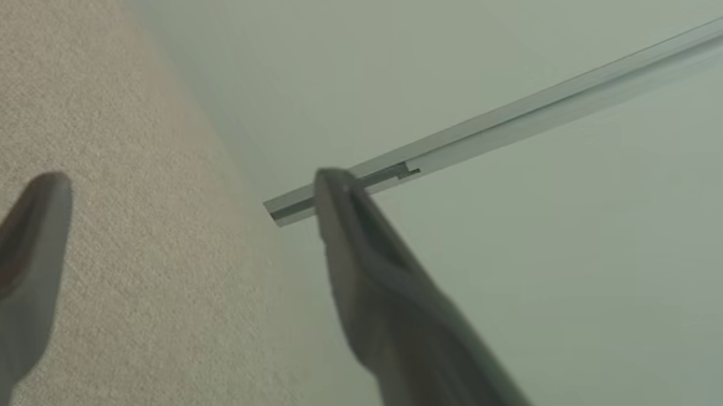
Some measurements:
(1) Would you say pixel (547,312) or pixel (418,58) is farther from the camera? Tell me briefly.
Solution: Between pixel (547,312) and pixel (418,58), the greater distance from the camera belongs to pixel (547,312).
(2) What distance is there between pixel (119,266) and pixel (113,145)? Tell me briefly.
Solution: The distance separating pixel (119,266) and pixel (113,145) is roughly 7.2 cm.
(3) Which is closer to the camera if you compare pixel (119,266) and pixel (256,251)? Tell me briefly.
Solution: Between pixel (119,266) and pixel (256,251), the one that comes first in depth is pixel (119,266).
